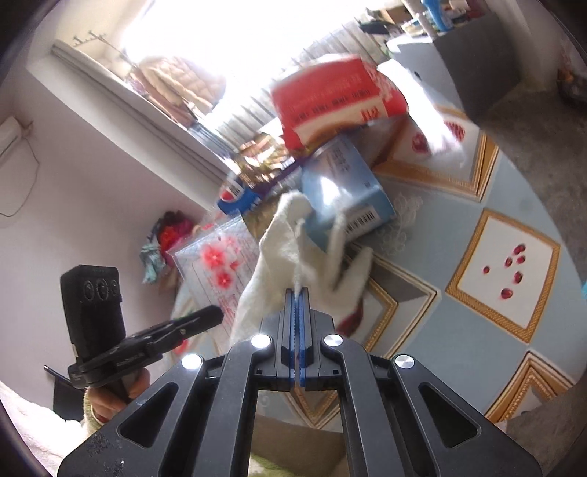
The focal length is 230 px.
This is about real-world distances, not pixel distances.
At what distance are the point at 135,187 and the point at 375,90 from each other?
1.42 m

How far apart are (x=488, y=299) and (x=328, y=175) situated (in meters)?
0.17

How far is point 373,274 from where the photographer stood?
0.17 meters

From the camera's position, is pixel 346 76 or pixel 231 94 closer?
pixel 346 76

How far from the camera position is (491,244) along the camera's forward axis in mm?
107

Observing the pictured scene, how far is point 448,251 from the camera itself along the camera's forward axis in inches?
5.06

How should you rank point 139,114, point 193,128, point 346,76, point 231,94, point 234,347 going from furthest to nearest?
point 231,94
point 193,128
point 139,114
point 346,76
point 234,347

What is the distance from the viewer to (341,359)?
0.233ft

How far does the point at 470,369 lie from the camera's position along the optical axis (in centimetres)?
8.3

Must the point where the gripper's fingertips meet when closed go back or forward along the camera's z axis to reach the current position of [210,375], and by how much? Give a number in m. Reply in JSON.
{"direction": "back", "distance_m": 0.063}

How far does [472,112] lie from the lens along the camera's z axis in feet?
2.01

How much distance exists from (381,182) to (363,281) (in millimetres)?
104

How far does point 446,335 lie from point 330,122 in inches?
9.21

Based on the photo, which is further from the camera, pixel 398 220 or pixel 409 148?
pixel 409 148

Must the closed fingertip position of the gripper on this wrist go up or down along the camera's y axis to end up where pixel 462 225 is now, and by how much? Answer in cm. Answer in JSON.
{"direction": "up", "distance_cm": 4.8}

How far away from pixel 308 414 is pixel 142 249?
1.44 m

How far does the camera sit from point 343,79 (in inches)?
7.67

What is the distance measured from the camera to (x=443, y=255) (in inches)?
5.13

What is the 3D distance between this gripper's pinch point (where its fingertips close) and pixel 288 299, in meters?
0.02

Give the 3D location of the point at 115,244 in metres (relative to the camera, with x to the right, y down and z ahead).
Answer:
(-1.265, 0.014, 1.173)

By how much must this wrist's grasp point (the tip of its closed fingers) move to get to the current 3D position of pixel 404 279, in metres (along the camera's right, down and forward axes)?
(0.071, -0.010, 0.015)

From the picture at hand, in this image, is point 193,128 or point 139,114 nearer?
point 139,114

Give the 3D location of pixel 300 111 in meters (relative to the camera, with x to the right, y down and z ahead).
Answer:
(0.001, -0.148, 0.226)

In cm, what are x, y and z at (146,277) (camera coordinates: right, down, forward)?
(-94.6, 22.1, 116.0)

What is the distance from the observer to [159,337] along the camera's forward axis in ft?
0.47

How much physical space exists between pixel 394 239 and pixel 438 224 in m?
0.04

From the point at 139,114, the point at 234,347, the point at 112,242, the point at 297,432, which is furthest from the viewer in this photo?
the point at 112,242
